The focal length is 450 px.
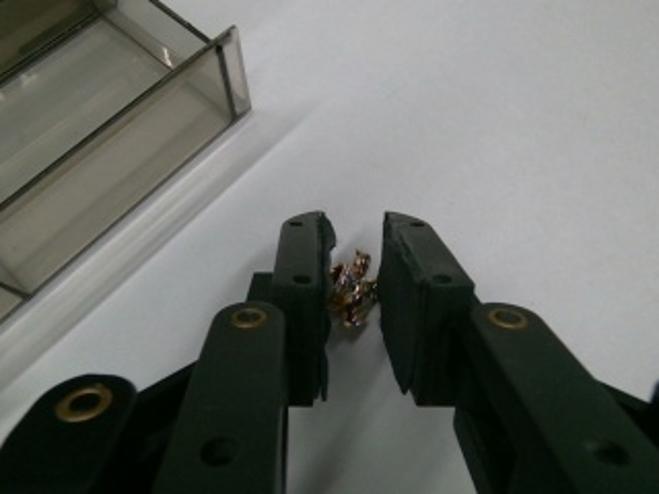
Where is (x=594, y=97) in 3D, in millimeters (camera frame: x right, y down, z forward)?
(81, -46, 137)

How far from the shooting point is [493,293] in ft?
0.369

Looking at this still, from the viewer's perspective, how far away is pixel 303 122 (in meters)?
0.132

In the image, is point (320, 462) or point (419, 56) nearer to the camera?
point (320, 462)

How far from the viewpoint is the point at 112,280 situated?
0.112 metres

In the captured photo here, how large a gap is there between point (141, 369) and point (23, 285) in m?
0.035

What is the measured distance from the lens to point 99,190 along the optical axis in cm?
10.6

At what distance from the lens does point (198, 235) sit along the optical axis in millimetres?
117

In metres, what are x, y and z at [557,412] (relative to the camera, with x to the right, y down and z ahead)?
(0.026, 0.019, 0.051)

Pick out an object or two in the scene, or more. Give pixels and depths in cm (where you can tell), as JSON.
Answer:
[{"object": "smoky clear plastic compartment box", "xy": [40, 155]}, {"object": "white table sheet", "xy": [555, 132], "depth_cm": 13.2}, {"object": "small glinting gold-and-purple trinket", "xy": [353, 287], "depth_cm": 9.6}]

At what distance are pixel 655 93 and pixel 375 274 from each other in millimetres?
109

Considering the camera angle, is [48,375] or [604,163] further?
[604,163]

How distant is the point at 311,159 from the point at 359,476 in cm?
8.1

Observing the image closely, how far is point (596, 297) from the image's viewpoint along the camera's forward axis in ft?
0.369

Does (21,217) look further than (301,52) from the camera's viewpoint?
No

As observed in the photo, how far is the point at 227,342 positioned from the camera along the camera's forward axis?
0.211 ft

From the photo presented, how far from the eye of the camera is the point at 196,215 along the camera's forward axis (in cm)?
12.0
